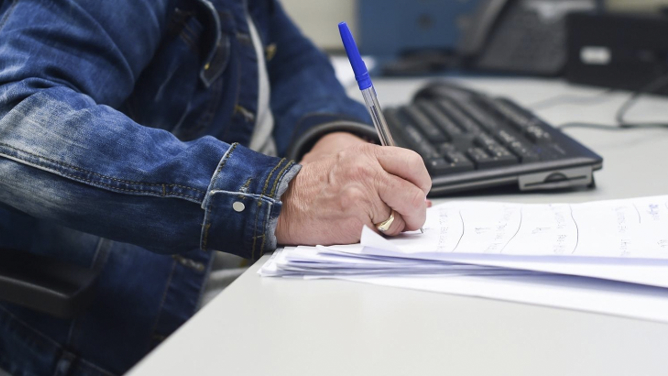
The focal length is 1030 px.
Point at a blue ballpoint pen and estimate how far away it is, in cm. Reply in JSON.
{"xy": [367, 86], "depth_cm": 69.5}
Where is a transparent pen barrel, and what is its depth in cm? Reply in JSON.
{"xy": [377, 116], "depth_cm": 69.8}
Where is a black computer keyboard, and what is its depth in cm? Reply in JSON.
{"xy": [487, 142], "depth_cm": 82.7}
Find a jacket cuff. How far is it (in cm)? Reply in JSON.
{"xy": [245, 202], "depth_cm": 66.1}
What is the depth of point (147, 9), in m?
0.751
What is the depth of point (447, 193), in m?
0.785
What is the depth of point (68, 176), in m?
0.660
